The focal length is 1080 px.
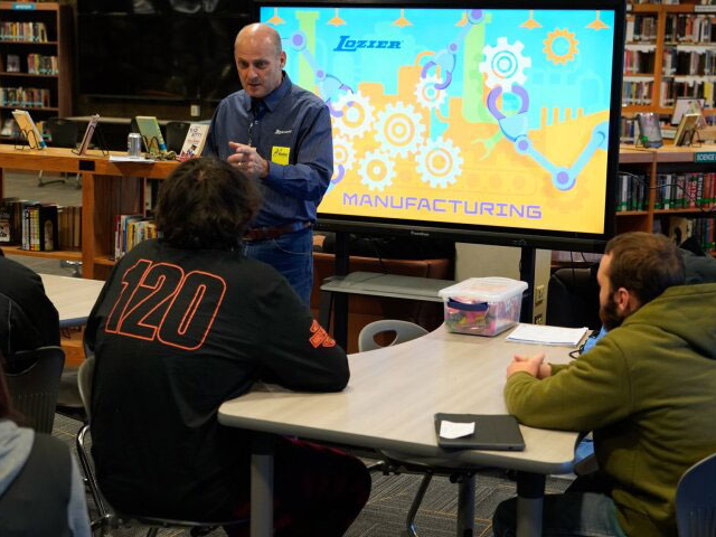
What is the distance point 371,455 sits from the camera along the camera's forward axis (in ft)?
13.0

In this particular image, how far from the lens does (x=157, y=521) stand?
253 centimetres

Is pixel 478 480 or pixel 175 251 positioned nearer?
pixel 175 251

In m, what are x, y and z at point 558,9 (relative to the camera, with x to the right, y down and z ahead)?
(0.80, -1.03, 4.32)

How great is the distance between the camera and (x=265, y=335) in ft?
8.17

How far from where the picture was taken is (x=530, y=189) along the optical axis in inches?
177

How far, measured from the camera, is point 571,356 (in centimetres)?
311

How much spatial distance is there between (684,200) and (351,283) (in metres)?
3.29

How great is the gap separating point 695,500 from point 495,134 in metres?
2.48

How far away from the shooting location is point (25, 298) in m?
2.86

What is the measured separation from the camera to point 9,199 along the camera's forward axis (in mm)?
6267

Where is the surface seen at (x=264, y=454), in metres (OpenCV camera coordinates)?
(-0.22, 0.43, 2.48)

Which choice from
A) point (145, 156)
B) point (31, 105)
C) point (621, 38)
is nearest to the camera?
point (621, 38)

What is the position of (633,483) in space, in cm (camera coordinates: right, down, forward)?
(62, 48, 242)

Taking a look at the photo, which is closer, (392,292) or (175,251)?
(175,251)

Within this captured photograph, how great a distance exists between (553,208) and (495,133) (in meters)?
0.40

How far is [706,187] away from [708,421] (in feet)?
17.1

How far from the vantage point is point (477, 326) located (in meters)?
3.35

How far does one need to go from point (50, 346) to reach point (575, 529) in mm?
1478

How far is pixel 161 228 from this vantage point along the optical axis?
103 inches

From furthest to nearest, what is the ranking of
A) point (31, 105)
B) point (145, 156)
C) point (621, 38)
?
point (31, 105) → point (145, 156) → point (621, 38)

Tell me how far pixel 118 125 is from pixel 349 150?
7545 millimetres
